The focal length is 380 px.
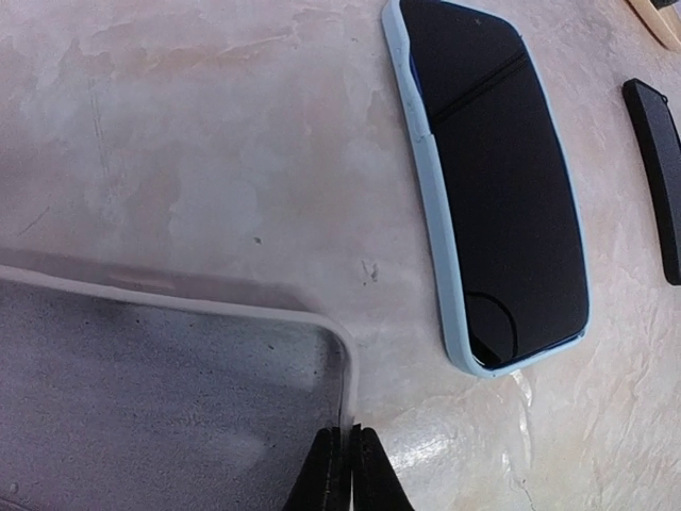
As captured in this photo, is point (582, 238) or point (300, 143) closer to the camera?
point (300, 143)

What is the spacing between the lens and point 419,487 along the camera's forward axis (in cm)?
11.3

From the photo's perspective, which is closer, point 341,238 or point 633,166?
point 341,238

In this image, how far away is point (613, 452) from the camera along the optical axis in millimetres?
153

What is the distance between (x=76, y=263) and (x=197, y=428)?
0.058 metres

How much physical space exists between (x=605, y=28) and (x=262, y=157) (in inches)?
12.07

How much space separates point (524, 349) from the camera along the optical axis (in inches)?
4.68

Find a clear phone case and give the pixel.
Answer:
(160, 394)

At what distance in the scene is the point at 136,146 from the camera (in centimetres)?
9.7

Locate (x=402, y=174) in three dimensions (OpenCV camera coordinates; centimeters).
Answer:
(2.1, -2.8, 12.5)

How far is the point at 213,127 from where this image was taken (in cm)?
10.5

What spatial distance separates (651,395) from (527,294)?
0.161 m

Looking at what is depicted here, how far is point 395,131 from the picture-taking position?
126mm

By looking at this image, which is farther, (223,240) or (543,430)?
(543,430)

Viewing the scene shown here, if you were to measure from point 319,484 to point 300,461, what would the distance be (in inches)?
1.50

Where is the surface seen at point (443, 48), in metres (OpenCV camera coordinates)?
(0.038, -0.079, 0.124)

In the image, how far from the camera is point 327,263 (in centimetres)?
11.2

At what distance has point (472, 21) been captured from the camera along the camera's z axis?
0.133 metres
